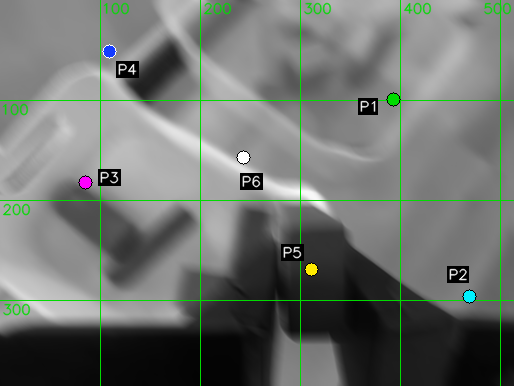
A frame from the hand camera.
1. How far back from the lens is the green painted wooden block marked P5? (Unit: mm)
77
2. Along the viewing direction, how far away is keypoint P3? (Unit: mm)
292
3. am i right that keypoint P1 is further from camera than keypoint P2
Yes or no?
Yes
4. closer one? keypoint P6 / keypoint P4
keypoint P6
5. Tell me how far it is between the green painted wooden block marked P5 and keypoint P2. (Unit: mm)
261
